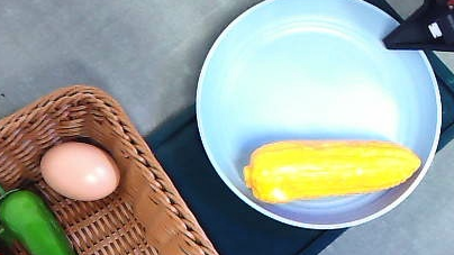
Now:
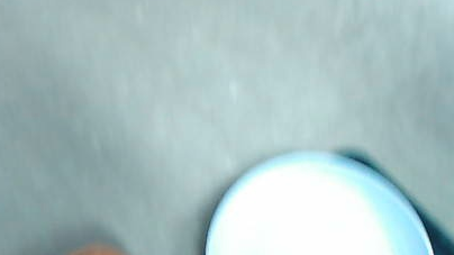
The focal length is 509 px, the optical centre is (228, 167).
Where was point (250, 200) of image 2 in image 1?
[245, 40]
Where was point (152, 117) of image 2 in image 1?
out of view
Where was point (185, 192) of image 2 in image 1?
[175, 31]
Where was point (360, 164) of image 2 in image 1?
[367, 2]
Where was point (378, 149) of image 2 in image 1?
out of view
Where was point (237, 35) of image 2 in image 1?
out of view
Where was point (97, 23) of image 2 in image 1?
out of view
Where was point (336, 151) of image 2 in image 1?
out of view
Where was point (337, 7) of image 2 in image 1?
out of view
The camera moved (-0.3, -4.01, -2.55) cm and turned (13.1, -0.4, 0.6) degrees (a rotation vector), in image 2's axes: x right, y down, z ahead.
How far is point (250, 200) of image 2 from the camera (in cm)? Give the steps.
In image 1: (245, 40)
Lens distortion: small
Corrected for the turn = (245, 40) rotated by (-13.1, 0.4, -0.6) degrees = (247, 159)
Disparity in y = 159 - 200 = -41 px
Pixels from centre = 159 - 167 = -8 px
Depth = (focal length * move down - pixels from centre * move ahead) / disparity = (509 * (-4.01) - (-8) * (-2.55)) / (-41) = (-2041.09 - 20.4) / (-41) = -2061.49 / (-41) = 50.3 cm
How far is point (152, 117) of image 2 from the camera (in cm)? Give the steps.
In image 1: out of view, so can't triangulate
Depth by eye ≈ 54.5 cm
